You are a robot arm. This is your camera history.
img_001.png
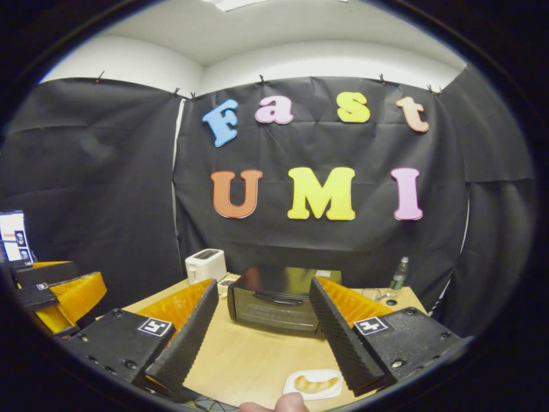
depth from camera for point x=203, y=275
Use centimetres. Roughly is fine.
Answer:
68 centimeters.
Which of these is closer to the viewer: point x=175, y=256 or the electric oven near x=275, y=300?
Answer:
The electric oven near x=275, y=300.
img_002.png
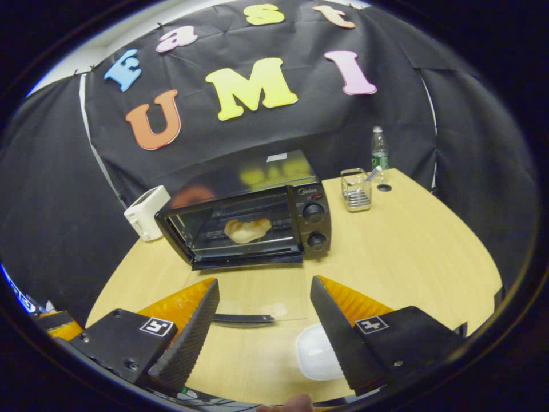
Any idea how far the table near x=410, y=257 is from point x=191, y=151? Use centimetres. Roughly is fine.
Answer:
86 centimeters.
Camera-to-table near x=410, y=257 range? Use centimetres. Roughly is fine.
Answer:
28 centimeters.
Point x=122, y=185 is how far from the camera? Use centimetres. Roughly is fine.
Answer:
71 centimeters.
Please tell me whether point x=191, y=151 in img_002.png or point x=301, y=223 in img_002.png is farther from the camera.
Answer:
Point x=191, y=151 in img_002.png.
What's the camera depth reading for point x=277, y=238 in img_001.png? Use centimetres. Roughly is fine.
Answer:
93 centimeters.
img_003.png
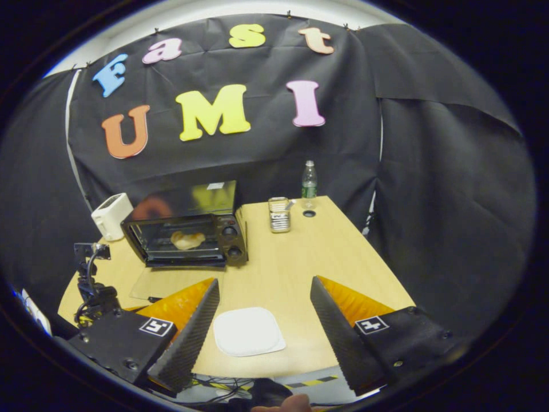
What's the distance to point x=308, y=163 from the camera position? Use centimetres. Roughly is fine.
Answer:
69 centimeters.
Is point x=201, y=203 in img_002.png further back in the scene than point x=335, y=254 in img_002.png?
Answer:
No.
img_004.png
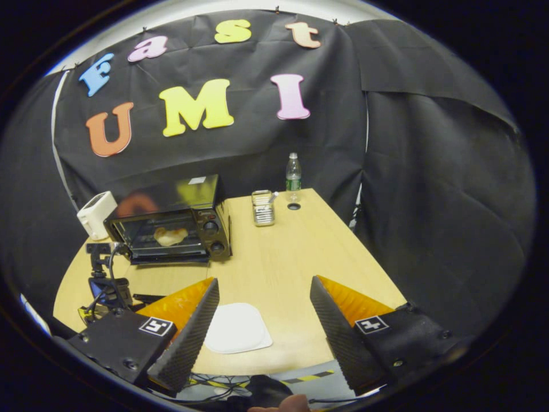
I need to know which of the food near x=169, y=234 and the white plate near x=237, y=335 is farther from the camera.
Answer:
The food.
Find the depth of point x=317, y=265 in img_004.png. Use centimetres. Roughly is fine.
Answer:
45 centimeters.
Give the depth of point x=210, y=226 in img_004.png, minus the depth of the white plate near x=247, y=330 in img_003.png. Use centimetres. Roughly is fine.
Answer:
12 centimeters.
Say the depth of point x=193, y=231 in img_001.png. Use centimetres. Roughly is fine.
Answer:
101 centimeters.
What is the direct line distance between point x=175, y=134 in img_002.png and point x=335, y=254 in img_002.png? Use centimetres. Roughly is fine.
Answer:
79 centimeters.
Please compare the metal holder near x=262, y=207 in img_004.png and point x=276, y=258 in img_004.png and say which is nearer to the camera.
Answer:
Point x=276, y=258 in img_004.png.
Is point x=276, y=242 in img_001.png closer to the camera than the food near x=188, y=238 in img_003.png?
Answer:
No.
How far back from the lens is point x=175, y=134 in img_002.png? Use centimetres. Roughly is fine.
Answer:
66 centimeters.
